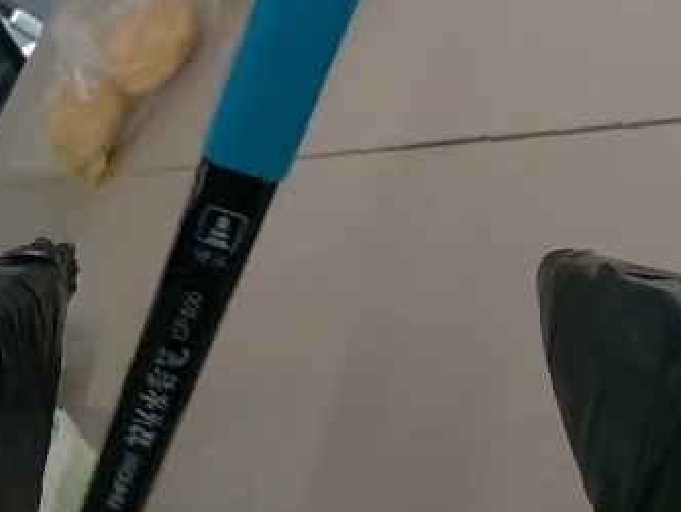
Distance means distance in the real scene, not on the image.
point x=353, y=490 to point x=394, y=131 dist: 138 millimeters
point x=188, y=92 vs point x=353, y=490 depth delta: 191 millimeters
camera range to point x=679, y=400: 76 millimeters
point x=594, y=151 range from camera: 261 millimeters
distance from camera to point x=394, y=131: 323 millimeters
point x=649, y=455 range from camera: 81 millimeters
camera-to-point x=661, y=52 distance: 259 millimeters
